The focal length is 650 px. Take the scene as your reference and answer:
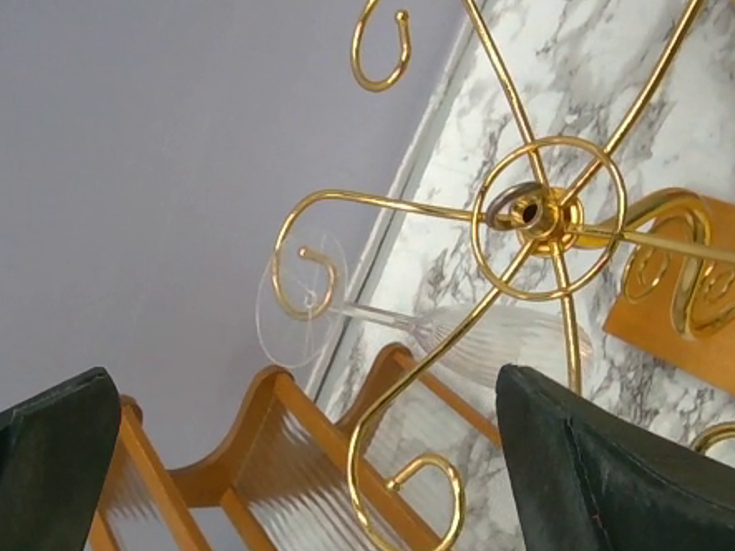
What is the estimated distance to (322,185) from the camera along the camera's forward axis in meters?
0.690

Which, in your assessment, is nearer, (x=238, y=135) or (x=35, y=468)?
(x=35, y=468)

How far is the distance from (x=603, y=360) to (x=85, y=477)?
0.475 m

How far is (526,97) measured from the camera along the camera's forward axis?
634mm

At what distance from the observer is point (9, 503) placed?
0.095 m

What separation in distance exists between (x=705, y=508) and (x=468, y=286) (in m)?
0.572

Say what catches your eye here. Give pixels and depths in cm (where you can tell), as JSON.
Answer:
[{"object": "clear wine glass", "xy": [309, 292]}, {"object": "rack", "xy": [531, 208], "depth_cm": 21.9}]

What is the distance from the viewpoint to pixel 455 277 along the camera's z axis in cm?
65.3

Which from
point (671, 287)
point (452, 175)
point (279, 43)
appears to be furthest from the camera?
point (452, 175)

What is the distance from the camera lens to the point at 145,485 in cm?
44.4

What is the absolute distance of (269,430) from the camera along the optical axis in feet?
1.894

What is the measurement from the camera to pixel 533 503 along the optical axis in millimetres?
125

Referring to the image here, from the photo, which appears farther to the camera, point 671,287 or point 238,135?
point 238,135

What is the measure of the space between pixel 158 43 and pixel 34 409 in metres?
0.491

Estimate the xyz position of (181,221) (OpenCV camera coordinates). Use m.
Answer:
(-0.175, -0.050, 0.606)

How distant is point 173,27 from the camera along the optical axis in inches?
21.21

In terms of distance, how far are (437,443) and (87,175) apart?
1.316 feet

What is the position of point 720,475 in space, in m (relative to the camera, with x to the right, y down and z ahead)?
(0.047, 0.027, 0.087)
